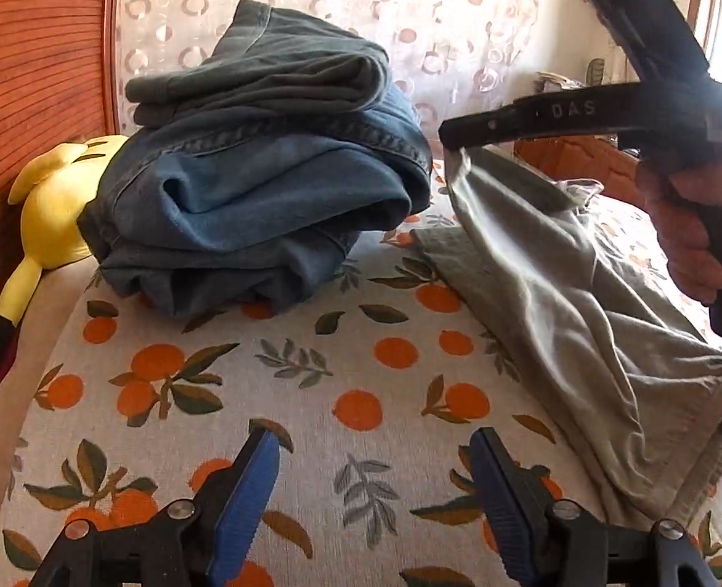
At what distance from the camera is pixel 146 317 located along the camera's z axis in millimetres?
181

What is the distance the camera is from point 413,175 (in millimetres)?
183

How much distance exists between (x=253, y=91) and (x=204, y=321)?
11.6 centimetres

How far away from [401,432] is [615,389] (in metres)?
0.107

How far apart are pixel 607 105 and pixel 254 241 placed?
0.151 m

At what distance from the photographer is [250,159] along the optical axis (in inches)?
6.41

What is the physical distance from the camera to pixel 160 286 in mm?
152

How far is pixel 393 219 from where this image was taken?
0.590ft

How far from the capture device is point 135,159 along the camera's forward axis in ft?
0.483

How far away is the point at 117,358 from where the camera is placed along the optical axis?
0.157m

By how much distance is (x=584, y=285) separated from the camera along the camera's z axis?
21.0cm

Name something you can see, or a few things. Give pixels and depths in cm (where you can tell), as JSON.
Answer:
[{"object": "yellow plush toy", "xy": [53, 218]}, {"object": "orange-print bed sheet", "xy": [320, 360], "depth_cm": 17.3}, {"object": "grey-green pants", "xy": [586, 323], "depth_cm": 17.5}]

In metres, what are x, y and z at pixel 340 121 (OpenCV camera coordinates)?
(-0.010, -0.084, 0.172)

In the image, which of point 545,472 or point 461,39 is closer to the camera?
point 545,472

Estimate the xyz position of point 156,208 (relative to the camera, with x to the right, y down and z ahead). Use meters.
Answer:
(-0.076, -0.034, 0.125)

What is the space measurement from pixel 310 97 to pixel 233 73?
1.69 inches

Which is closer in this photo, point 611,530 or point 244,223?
point 611,530

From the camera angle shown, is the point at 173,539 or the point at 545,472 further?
the point at 545,472
